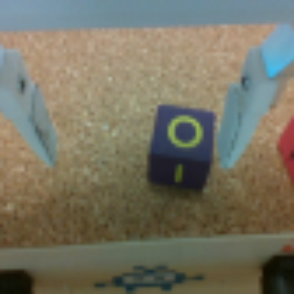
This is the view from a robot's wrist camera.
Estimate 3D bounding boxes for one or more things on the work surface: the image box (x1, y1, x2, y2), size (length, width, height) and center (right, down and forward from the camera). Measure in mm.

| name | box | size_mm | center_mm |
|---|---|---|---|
| dark purple cube | [147, 105, 214, 189] | [35, 34, 35] | [20, 1, 220] |

